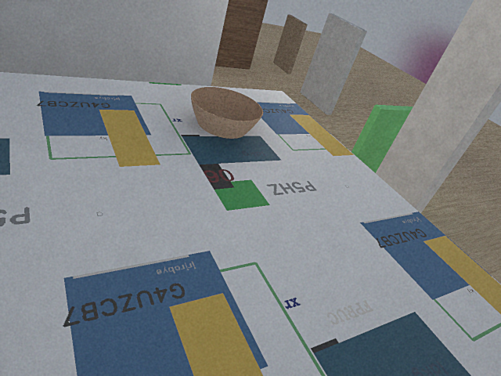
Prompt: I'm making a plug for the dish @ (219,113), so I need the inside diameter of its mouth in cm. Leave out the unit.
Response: 10.9

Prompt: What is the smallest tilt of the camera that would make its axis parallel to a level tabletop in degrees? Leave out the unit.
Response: 35

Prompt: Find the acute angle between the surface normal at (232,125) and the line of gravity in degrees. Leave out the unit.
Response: 70

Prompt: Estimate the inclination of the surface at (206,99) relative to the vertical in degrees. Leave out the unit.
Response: 24

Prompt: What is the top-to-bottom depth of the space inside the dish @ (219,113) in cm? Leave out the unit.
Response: 3.2

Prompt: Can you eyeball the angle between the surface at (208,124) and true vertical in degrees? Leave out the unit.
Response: 26

